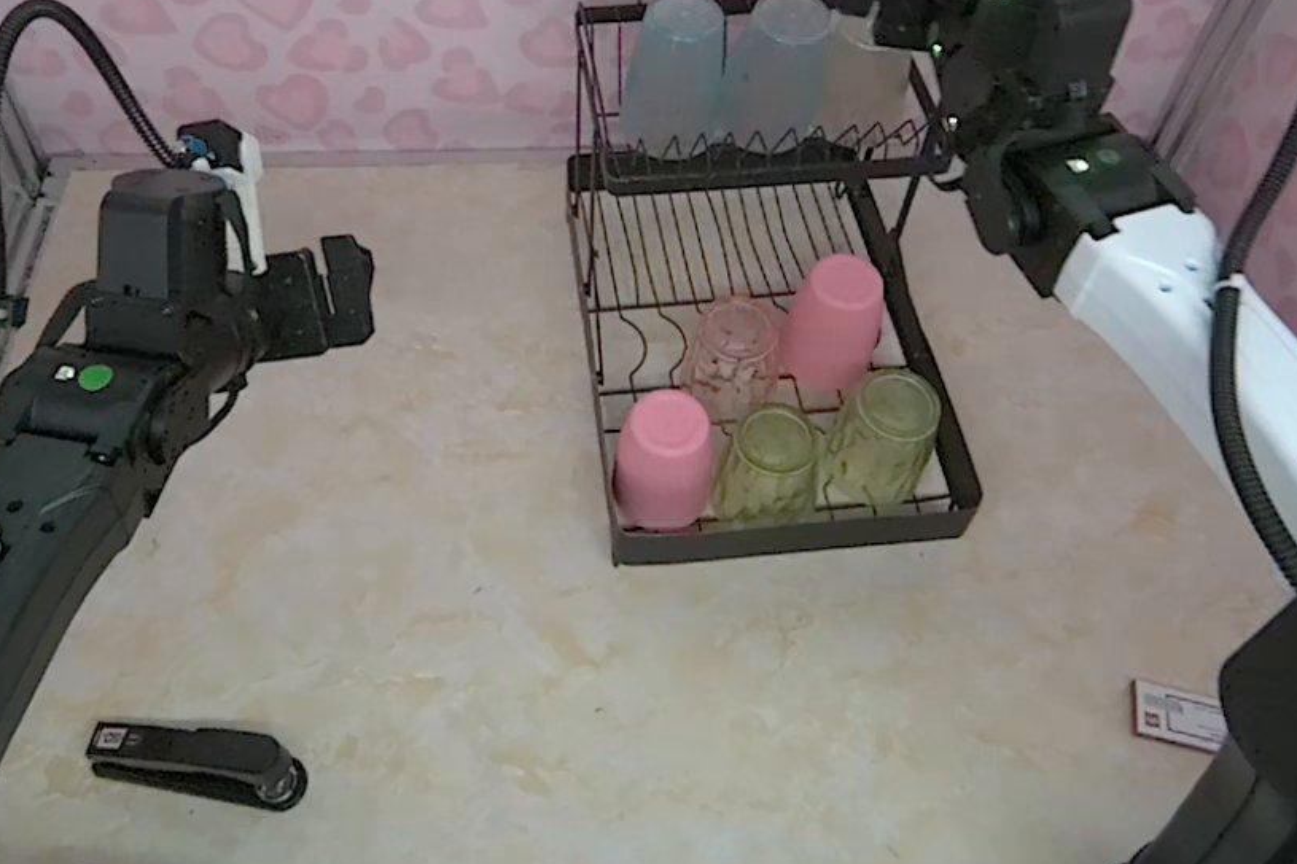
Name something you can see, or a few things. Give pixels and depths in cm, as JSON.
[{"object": "pink cup front", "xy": [667, 441], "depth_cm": 87.6}, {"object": "orange translucent cup", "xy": [736, 341], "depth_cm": 101.7}, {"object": "yellow-green cup", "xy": [874, 85], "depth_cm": 95.0}, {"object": "red white card", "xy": [1195, 721], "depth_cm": 85.8}, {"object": "black wire dish rack", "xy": [766, 336], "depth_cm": 103.9}]
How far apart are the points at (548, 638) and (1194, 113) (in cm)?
83.3
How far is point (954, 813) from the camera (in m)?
0.833
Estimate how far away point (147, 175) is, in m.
0.621
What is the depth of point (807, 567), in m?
0.936
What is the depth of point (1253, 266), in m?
1.145
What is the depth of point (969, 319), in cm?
109.9
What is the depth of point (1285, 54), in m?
1.086
